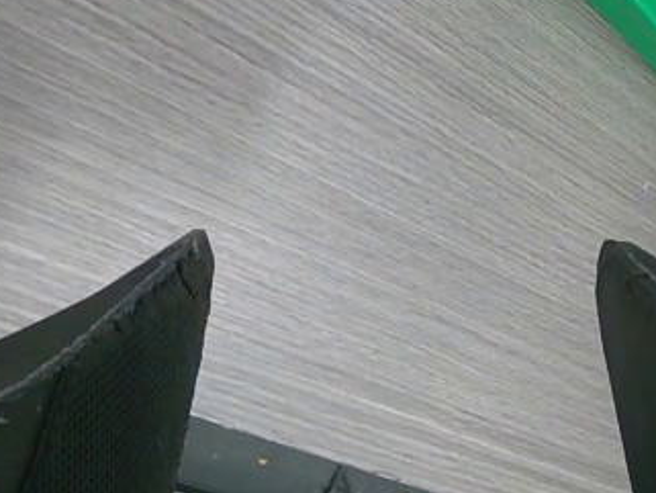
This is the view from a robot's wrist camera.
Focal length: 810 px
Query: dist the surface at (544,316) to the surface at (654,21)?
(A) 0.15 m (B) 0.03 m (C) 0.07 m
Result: (A) 0.15 m
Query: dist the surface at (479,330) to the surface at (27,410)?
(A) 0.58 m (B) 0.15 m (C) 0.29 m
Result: (C) 0.29 m
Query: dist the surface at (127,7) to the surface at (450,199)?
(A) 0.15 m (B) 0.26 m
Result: (A) 0.15 m
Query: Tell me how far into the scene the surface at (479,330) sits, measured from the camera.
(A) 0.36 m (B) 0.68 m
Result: (A) 0.36 m
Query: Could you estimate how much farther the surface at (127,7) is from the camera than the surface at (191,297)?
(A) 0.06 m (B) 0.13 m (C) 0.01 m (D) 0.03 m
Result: (B) 0.13 m
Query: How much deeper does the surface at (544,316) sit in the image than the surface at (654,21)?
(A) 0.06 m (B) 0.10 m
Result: (B) 0.10 m
